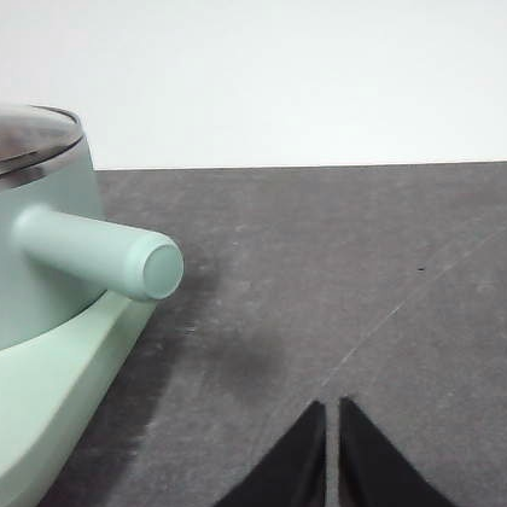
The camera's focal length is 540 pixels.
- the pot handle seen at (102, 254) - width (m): 0.028
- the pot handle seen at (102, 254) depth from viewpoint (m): 0.239
